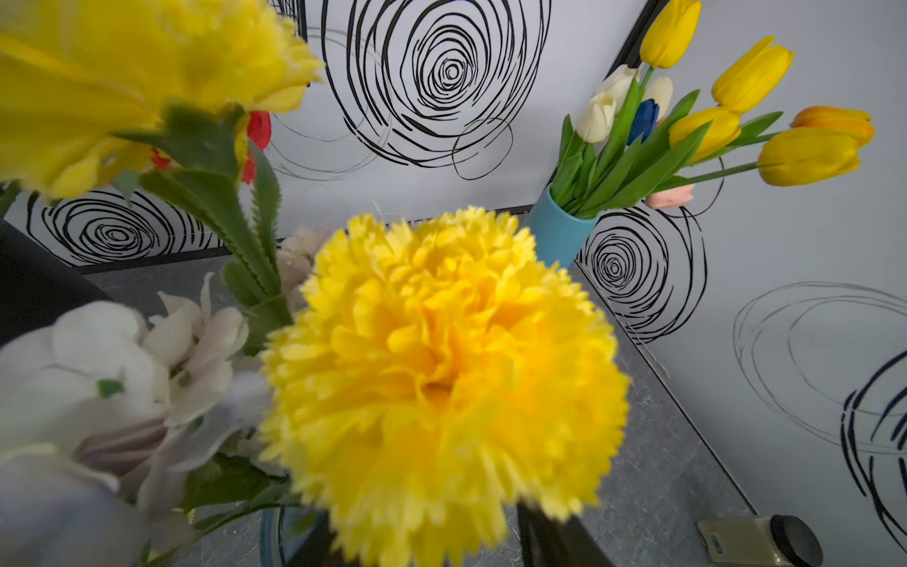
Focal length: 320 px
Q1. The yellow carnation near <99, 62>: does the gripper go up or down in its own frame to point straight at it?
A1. up

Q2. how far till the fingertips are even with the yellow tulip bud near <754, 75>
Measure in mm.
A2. 212 mm

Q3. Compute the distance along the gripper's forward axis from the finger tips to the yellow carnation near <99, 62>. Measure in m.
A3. 0.007 m

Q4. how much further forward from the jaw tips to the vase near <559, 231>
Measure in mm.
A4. 300 mm

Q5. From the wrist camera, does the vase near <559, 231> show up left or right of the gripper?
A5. right

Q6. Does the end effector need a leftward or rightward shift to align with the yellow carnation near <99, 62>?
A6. left

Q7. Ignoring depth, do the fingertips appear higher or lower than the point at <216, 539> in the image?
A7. higher

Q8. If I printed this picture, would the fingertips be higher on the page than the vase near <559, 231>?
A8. no

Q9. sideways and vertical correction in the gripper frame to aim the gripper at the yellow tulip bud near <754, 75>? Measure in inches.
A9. 8.8 in to the right and 4.4 in up

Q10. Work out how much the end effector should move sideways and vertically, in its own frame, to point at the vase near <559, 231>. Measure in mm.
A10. 128 mm to the right and 27 mm down

